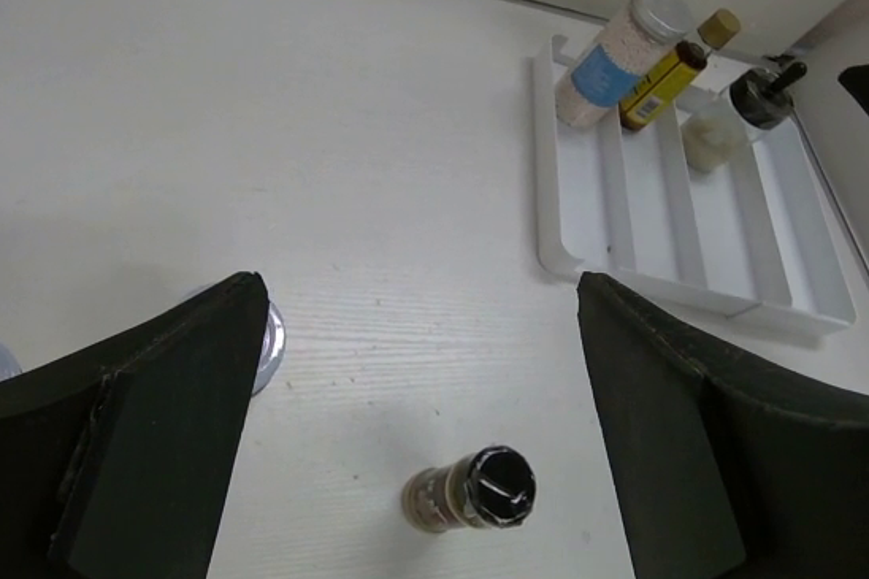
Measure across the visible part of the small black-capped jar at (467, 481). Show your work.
Physical span: about 3.7 cm
Endpoints: (465, 456), (471, 527)
Span in pixels = sqrt((471 - 465)^2 + (527 - 456)^2) = 71 px
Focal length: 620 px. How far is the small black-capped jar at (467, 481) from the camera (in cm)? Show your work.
Depth = focal length * physical span / span in pixels = 620 * 3.7 / 71 = 32.3 cm
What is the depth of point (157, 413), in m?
0.095
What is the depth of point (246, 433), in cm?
38.5
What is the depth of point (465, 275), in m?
0.505
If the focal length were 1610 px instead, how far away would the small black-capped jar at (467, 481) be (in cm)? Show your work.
Depth = focal length * physical span / span in pixels = 1610 * 3.7 / 71 = 83.9 cm
